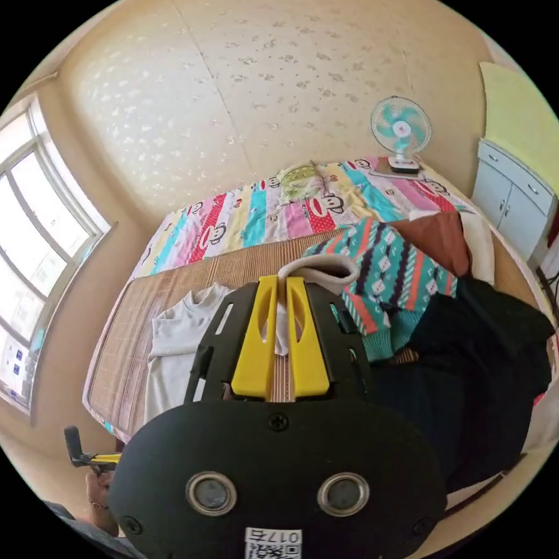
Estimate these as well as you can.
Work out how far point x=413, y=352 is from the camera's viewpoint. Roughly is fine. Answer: 42 centimetres.
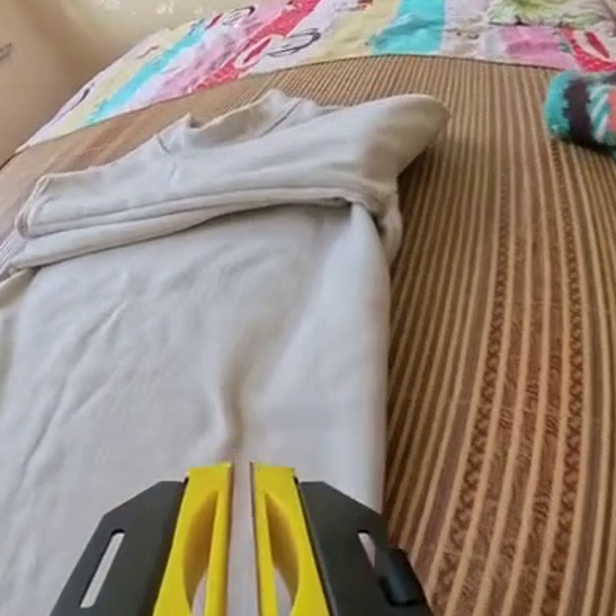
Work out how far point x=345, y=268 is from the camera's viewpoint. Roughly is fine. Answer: 37 centimetres.
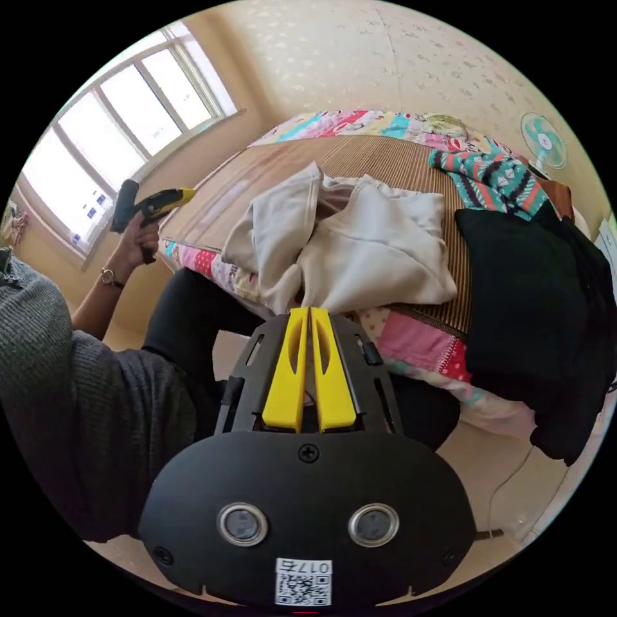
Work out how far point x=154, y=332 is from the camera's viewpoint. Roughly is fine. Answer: 43 centimetres.
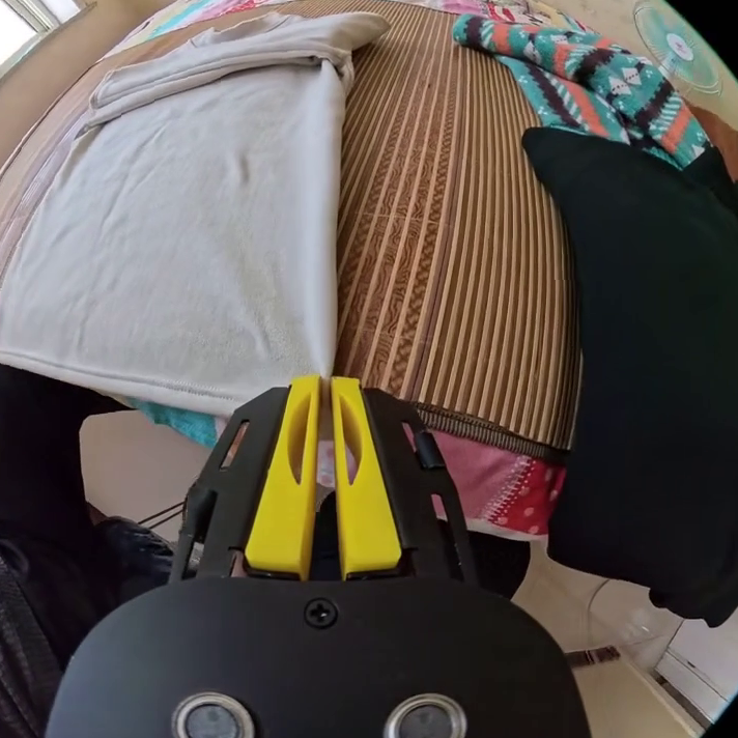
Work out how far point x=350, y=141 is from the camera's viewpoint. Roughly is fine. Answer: 28 centimetres.
